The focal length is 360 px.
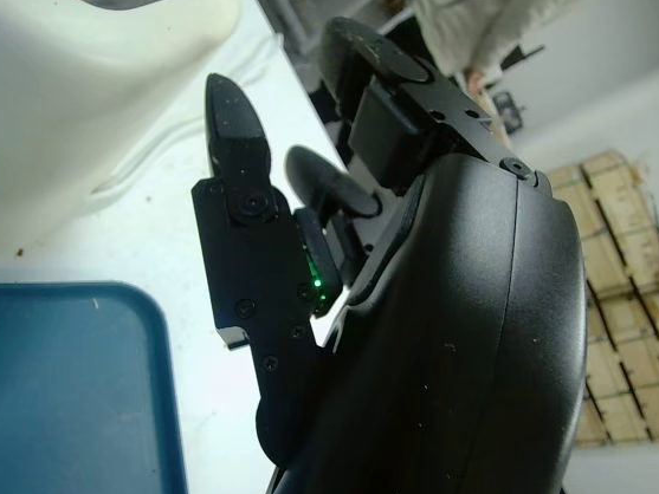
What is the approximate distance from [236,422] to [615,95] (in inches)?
163.53

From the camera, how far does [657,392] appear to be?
2.92m

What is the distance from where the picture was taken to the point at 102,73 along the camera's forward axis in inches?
3.83

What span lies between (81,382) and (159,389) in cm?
4.4

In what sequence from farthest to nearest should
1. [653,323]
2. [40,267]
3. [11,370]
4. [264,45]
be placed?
[653,323]
[264,45]
[40,267]
[11,370]

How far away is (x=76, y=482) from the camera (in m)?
0.18

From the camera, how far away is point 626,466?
305.9 cm

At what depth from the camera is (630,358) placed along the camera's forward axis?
120.27 inches

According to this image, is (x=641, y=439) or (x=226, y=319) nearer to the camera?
(x=226, y=319)

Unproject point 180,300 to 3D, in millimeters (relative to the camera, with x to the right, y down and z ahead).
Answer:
(-110, 40, 266)

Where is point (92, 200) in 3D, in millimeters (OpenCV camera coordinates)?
(-157, -31, 238)

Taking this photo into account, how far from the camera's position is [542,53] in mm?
3411

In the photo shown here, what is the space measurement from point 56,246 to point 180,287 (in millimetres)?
82

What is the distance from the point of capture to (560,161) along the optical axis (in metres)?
3.38

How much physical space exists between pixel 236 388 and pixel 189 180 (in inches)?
6.95

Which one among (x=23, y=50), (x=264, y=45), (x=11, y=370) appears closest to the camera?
(x=23, y=50)

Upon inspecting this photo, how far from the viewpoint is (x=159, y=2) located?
0.11 metres

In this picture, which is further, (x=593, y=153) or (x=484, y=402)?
(x=593, y=153)

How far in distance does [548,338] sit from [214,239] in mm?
69

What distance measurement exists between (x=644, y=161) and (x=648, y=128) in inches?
11.24

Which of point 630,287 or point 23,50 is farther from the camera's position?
point 630,287

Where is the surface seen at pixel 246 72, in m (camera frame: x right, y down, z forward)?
(-0.102, -0.215, 0.435)

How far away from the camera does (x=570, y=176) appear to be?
10.933ft
